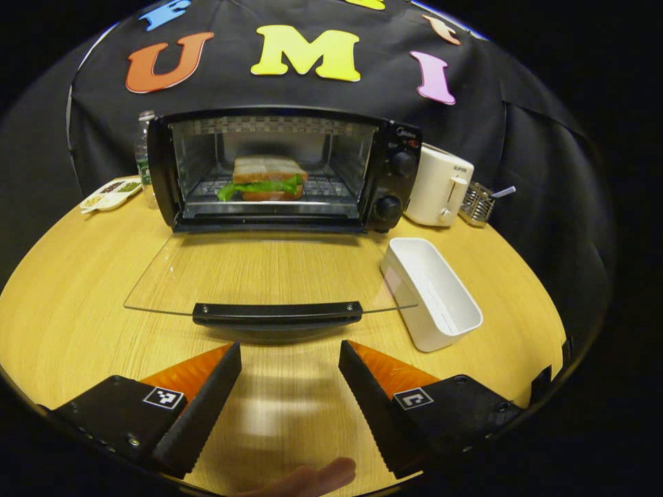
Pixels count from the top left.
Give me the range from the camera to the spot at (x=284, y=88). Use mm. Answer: I'd say 473 millimetres.
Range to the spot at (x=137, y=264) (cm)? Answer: The depth is 20.4 centimetres.
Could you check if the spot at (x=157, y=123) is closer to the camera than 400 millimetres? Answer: yes
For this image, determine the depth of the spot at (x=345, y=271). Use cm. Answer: The camera is 26.9 centimetres from the spot at (x=345, y=271).
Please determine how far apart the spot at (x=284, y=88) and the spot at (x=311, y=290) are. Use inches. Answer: Just about 25.2 inches.
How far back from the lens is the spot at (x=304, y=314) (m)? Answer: It's about 0.163 metres away.
